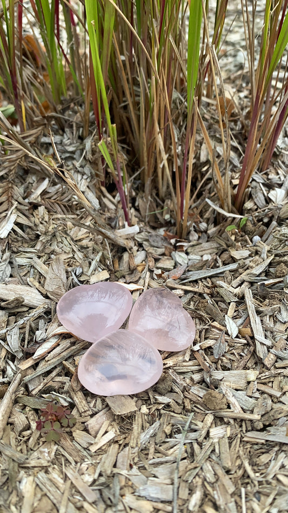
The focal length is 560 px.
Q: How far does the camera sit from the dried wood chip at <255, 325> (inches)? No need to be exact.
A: Estimated at 13 inches.
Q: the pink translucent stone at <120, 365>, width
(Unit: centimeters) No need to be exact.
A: I'd say 4 centimeters.
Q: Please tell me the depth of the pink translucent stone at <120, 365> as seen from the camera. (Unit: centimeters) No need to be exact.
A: Maybe 29 centimeters.
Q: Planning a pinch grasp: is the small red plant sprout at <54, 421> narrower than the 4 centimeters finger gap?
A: Yep
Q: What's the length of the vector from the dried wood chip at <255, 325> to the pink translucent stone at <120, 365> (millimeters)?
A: ~85 millimeters
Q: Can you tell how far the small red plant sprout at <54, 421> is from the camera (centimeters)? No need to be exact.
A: Its depth is about 28 centimeters.
